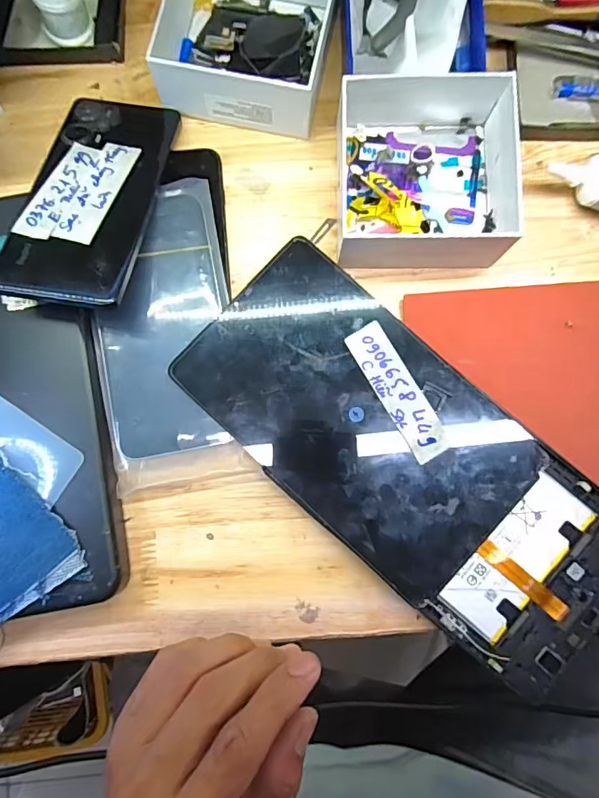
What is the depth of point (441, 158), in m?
0.282
